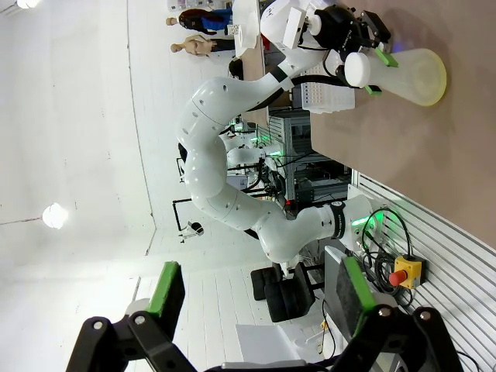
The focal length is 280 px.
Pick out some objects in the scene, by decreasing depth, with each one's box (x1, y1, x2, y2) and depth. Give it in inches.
- mannequin: [170, 35, 235, 57], 135.9 in
- black office chair: [250, 264, 283, 301], 117.0 in
- black office chair: [264, 263, 324, 322], 100.9 in
- white plastic basket: [301, 63, 355, 114], 33.2 in
- yellow emergency stop box: [394, 255, 426, 289], 24.6 in

